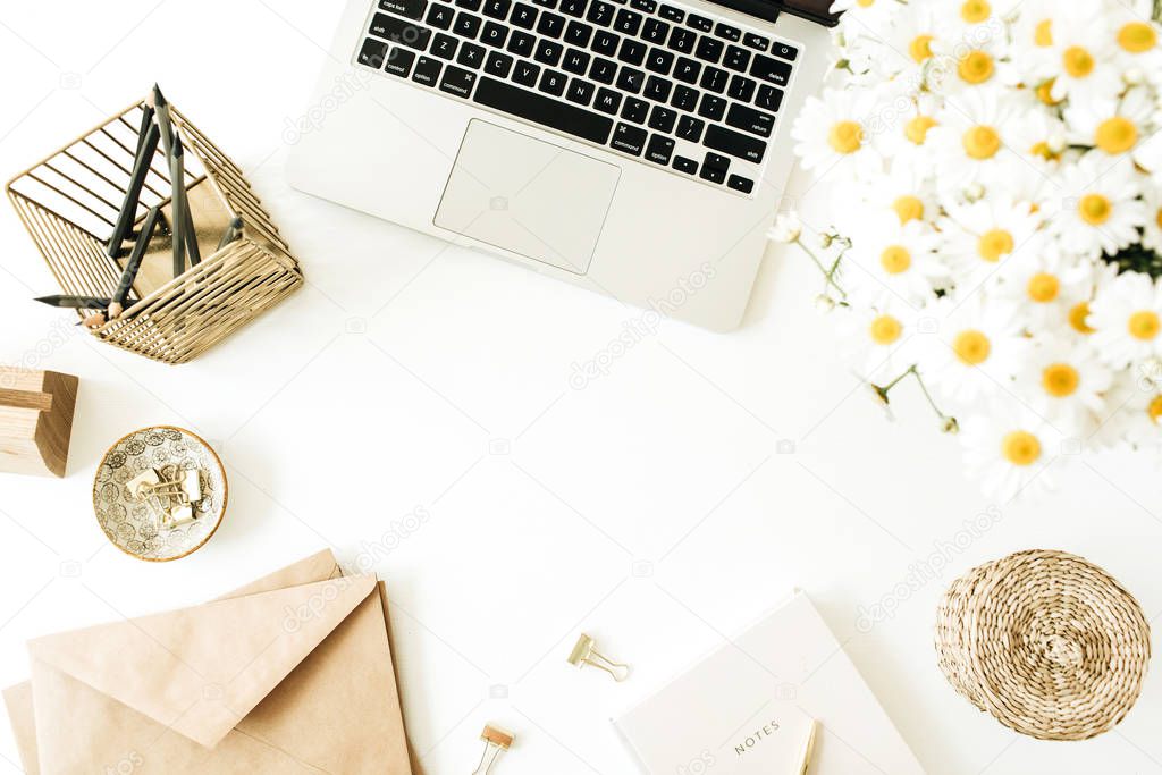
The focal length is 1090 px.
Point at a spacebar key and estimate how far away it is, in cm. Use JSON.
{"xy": [544, 110], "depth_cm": 71.1}
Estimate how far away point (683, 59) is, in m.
0.708
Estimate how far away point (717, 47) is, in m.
0.709
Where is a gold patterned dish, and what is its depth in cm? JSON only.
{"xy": [150, 512], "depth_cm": 72.1}
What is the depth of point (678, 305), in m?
0.718
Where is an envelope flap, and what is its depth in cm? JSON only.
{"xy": [204, 653], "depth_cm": 70.9}
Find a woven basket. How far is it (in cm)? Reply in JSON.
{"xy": [1045, 643], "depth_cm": 66.8}
